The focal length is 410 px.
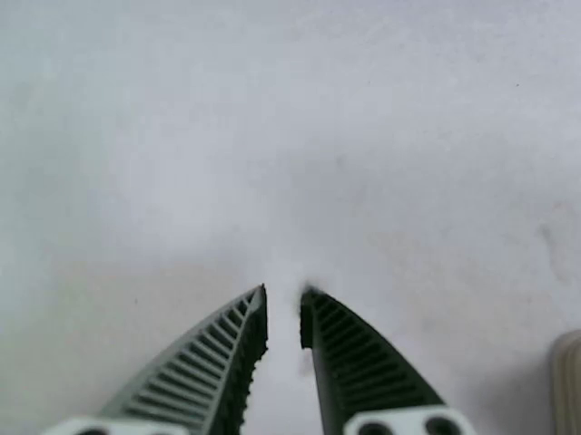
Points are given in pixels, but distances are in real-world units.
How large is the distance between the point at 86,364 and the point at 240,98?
0.415 feet

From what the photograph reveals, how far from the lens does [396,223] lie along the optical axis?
175mm

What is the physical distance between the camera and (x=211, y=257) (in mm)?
167

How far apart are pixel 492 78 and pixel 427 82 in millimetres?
32

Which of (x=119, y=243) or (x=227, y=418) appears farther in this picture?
(x=119, y=243)

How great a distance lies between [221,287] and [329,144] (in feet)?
0.26

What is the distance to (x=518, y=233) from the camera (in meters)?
0.18

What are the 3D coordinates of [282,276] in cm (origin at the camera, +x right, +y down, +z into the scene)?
(0.1, 2.6, 16.7)

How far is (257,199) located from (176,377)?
95 mm

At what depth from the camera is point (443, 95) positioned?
0.20 metres

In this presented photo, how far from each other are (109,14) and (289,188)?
124 millimetres

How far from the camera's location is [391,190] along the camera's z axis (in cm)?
18.0

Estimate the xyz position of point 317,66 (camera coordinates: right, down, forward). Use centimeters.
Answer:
(1.7, -6.9, 19.6)

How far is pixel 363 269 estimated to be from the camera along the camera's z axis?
0.17 m

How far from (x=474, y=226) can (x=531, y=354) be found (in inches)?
2.15

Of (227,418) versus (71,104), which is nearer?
(227,418)

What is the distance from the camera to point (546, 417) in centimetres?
15.8

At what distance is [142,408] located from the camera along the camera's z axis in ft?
0.28

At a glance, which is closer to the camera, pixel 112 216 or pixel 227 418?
pixel 227 418

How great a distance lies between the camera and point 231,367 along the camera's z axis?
0.313 ft

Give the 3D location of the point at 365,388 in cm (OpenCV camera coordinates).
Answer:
(1.7, 3.6, 8.4)
